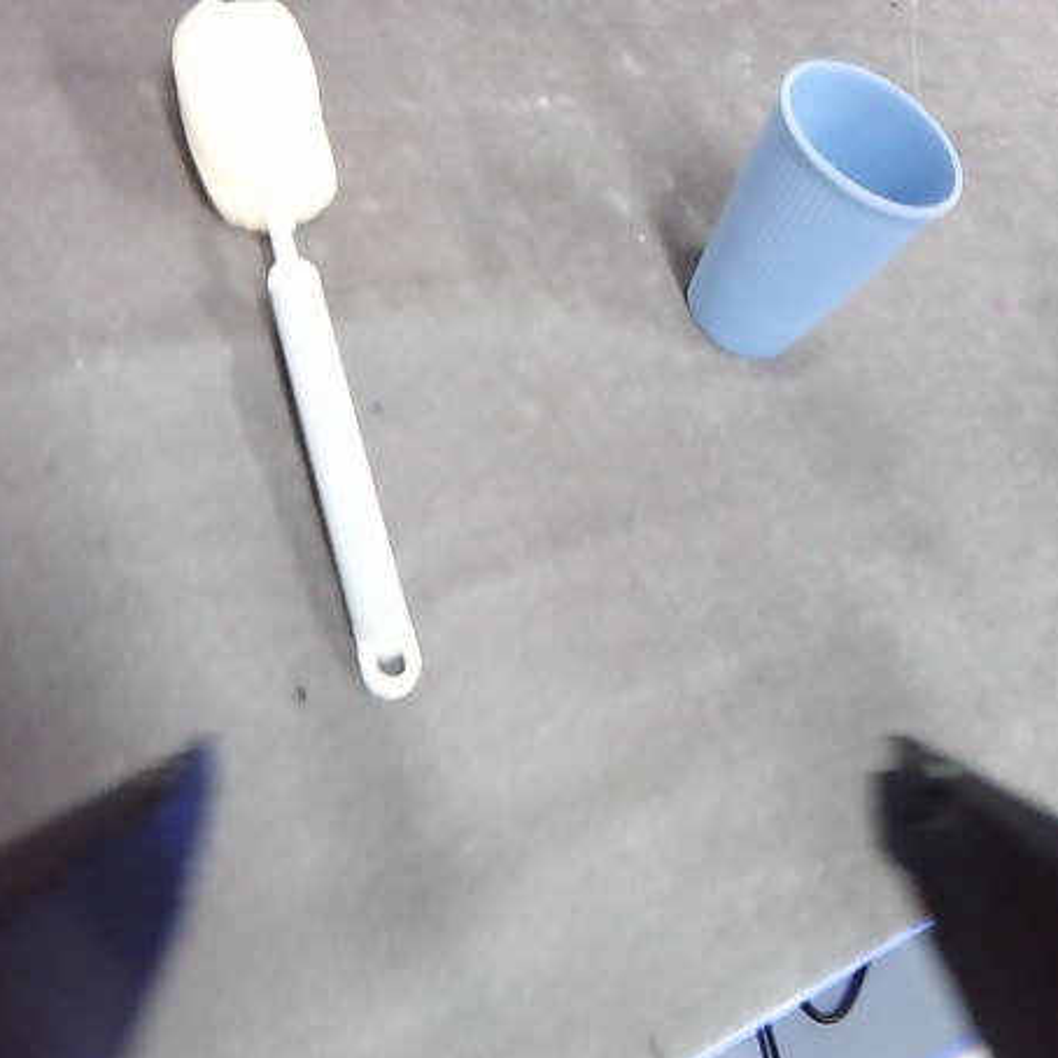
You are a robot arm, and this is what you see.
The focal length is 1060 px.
What's the cup at [805, 173]'s width? No need to be exact.
Answer:
7 centimetres
